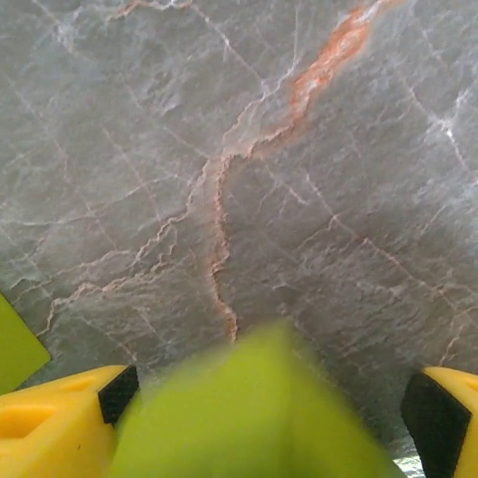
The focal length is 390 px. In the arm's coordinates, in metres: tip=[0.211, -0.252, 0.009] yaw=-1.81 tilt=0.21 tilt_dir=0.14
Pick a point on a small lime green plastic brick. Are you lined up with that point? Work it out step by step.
Small lime green plastic brick: at (1, 353)
Where the gripper would land: (276, 384)
Error right in the image ≈ -0.063 m
Error up in the image ≈ 0.010 m
Image right, in the arm's axes = (cos(yaw), sin(yaw)) = (cos(-1.81), sin(-1.81)) = (-0.237, -0.972)
Image up, in the arm's axes = (-sin(yaw), cos(yaw)) = (0.972, -0.237)
Move = error right × image right + error up × image up = -0.063 × (-0.237, -0.972) + 0.010 × (0.972, -0.237) = (0.025, 0.059) m
Target = tip + move = (0.211, -0.252) + (0.025, 0.059) = (0.236, -0.193) m
Length of the move = √(0.025² + 0.059²) = 0.064 m
Lined up (within 0.02 m)? 0.064 ≥ 0.02, so no
